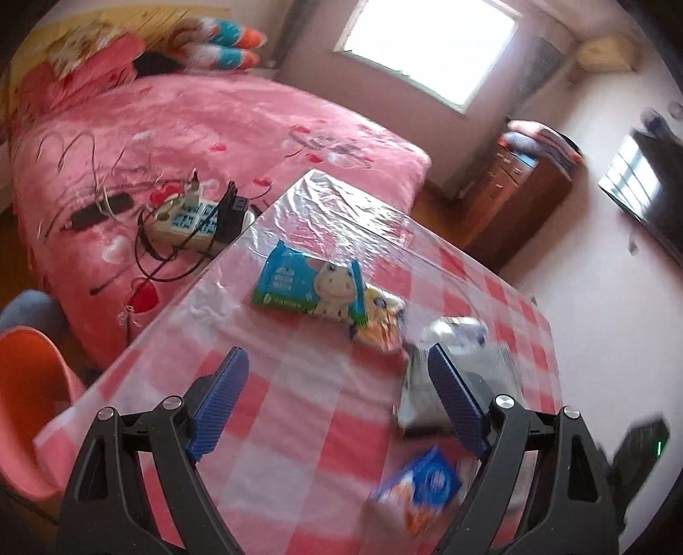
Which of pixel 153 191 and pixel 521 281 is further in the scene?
pixel 521 281

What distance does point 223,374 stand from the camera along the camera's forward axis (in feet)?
0.285

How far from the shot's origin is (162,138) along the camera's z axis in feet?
1.786

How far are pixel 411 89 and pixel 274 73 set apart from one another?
137.5cm

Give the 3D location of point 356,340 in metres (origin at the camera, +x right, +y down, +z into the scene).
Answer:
(0.019, 0.060, 0.253)

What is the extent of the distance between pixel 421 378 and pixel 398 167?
2.990 feet

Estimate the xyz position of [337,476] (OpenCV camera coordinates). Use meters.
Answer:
(0.000, 0.154, 0.161)

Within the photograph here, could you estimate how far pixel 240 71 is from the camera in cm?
144.3

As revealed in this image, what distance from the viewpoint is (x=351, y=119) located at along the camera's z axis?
4.369 feet

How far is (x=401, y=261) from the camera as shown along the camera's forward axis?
0.375m

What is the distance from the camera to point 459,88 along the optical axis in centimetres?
179.5

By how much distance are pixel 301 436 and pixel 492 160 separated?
2.450m

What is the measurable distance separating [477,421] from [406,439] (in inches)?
6.71

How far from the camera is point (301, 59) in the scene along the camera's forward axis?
202.4 centimetres

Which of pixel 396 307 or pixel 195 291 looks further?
pixel 396 307

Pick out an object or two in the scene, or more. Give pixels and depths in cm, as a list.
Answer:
- small blue-and-orange snack carton (421, 486): 15.0 cm
- yellow-orange snack bag (381, 323): 26.6 cm
- pink cover (171, 141): 54.4 cm
- brown wooden cabinet (521, 191): 120.9 cm
- crumpled silver-grey foil wrapper (421, 398): 20.6 cm

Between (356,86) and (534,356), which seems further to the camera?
(356,86)

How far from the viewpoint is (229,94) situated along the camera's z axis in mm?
957
